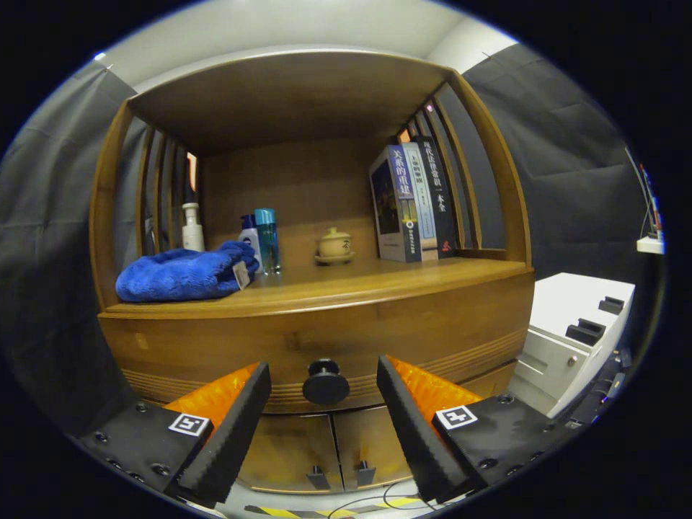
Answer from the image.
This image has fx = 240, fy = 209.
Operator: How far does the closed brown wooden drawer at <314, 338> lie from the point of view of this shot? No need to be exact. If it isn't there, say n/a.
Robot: 207 millimetres
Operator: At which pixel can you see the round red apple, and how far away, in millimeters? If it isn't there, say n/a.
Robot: n/a
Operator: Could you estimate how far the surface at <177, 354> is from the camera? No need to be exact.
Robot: 190 millimetres
